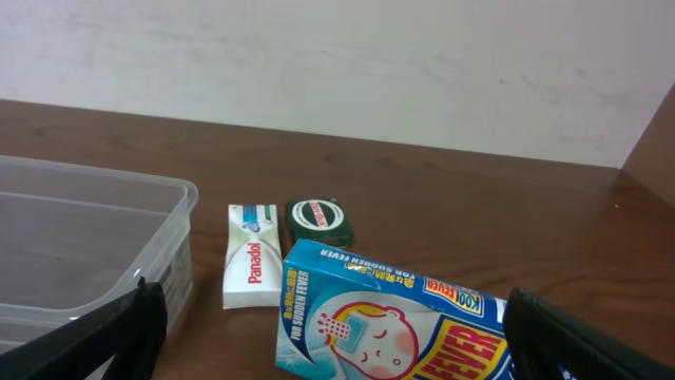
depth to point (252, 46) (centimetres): 54.2
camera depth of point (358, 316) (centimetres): 20.4
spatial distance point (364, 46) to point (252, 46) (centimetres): 17.7
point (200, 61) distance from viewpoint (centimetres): 55.5
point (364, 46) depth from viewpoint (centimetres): 53.9
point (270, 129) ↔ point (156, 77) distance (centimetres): 20.5
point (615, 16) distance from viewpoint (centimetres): 50.8
